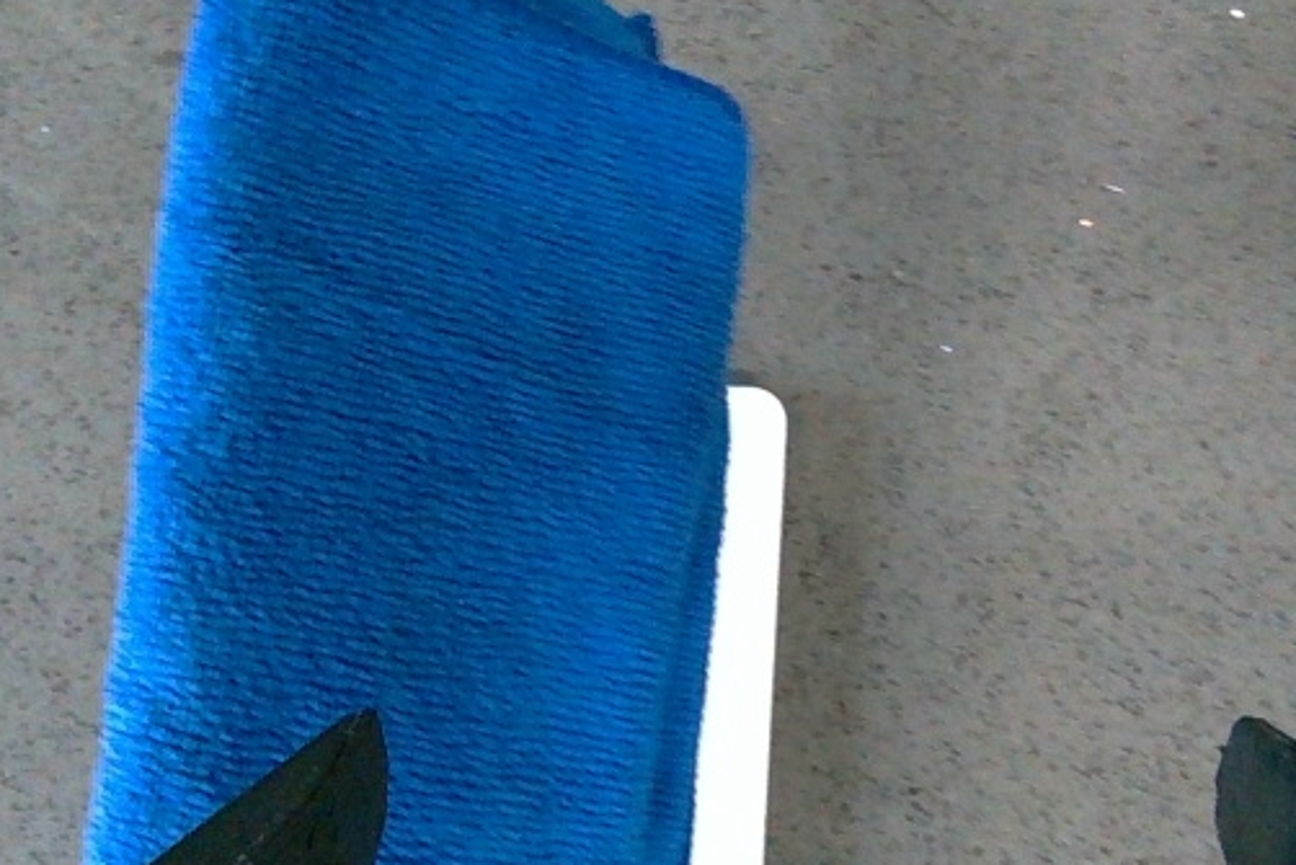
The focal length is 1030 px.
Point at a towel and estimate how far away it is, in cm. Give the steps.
Pixel: (429, 427)
Edge pixels: (129, 512), (715, 539)
Size in the image = √((715 − 129)² + (539 − 512)²) = 587 px
Physical size ≈ 10.0 cm
Depth = focal length × physical size / size in the image = 1030 × 10.0 / 587 = 17.5 cm
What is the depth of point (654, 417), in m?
0.19
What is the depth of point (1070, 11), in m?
0.33
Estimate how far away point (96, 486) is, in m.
0.35
